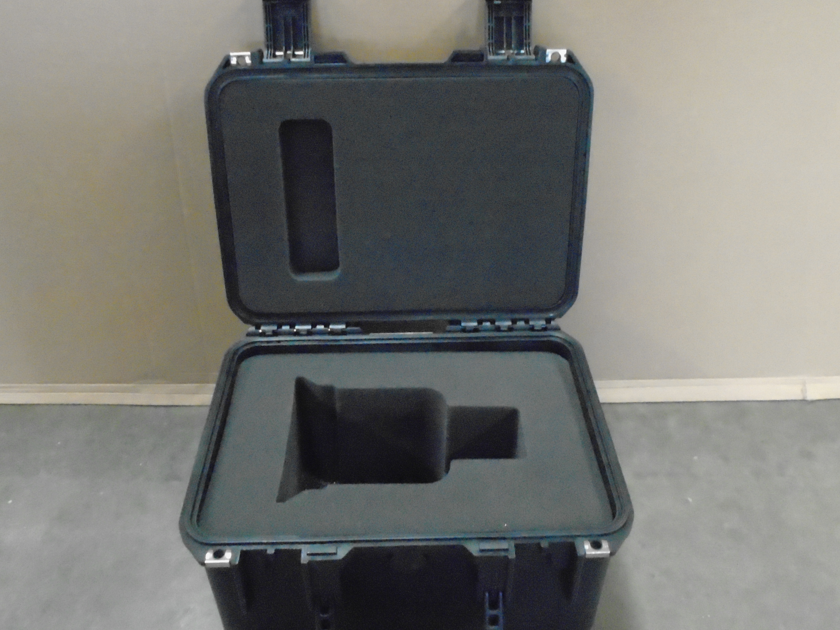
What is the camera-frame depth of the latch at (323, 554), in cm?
69.3
